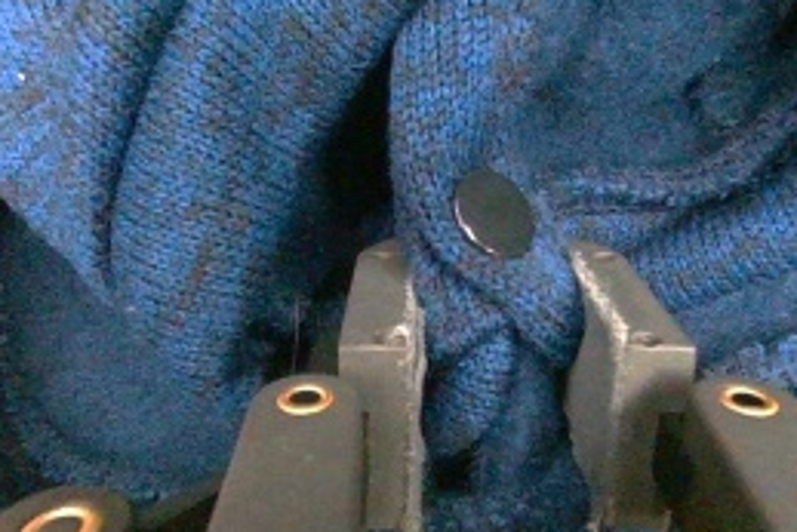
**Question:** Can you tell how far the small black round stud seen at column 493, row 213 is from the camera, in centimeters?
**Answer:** It's roughly 9.0 centimeters from the lens.

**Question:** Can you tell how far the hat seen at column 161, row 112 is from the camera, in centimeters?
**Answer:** It's roughly 8.6 centimeters from the lens.

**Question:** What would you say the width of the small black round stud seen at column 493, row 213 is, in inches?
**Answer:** 0.5 inches, roughly.

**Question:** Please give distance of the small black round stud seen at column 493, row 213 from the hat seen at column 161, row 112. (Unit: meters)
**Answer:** Around 0.045 meters.

